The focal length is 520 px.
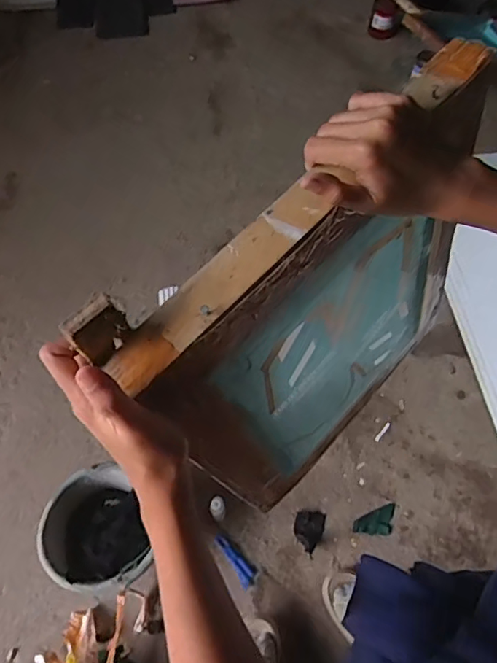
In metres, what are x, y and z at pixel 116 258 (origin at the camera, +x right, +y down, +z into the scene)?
(-0.400, -0.224, 1.566)

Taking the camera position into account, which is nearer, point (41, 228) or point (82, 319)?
point (82, 319)

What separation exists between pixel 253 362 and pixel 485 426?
46.43 inches

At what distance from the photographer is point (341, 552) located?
4.002ft

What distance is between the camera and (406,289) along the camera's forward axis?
1.887 feet

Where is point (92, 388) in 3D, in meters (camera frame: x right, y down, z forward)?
(-0.085, 0.030, 0.289)

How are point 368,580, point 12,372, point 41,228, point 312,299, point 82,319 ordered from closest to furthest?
point 82,319 → point 312,299 → point 368,580 → point 12,372 → point 41,228

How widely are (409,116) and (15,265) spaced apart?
142.5 cm

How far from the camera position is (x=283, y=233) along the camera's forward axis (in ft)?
1.107

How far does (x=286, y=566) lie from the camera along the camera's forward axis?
1215mm

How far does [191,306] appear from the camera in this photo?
324 mm

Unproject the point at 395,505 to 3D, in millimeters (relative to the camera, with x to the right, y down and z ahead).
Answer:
(353, 414, 1283)

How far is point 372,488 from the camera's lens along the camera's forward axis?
130.4 cm

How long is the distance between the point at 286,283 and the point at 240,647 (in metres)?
0.226

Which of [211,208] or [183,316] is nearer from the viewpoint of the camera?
[183,316]

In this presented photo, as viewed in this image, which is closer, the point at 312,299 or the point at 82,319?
the point at 82,319

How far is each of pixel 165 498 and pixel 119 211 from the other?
1385 mm

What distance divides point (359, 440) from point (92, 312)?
3.792ft

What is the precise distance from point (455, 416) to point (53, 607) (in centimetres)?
104.5

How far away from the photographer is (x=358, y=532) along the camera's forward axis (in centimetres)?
124.6

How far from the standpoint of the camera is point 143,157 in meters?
1.590

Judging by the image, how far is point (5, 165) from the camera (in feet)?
5.447

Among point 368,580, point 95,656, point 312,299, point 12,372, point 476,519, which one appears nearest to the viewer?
point 312,299
